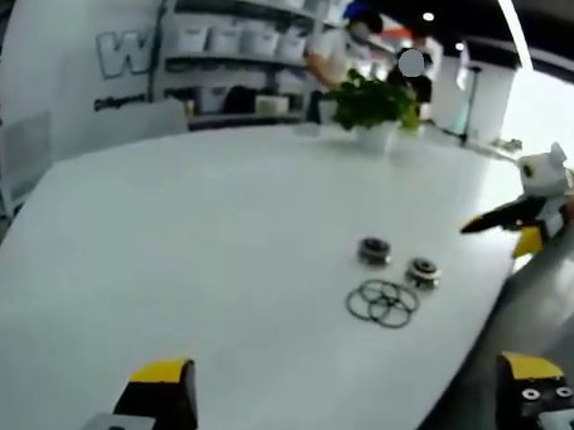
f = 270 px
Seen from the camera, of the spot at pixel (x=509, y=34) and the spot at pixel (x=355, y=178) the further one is the spot at pixel (x=509, y=34).
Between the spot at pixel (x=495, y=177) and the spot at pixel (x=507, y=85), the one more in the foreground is the spot at pixel (x=495, y=177).
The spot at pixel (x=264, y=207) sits 44 centimeters from the camera.
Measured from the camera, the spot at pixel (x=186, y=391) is 8 centimeters away.
